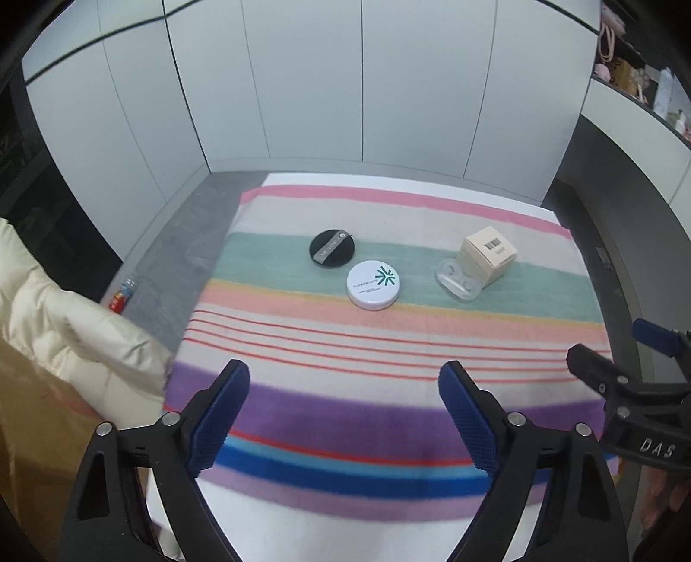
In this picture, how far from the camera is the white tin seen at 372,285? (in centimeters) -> 27.5
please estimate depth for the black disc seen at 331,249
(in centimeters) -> 30.6
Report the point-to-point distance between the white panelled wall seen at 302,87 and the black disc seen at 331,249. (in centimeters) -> 96.9
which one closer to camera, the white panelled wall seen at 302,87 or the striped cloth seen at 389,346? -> striped cloth
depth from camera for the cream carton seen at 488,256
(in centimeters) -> 25.8
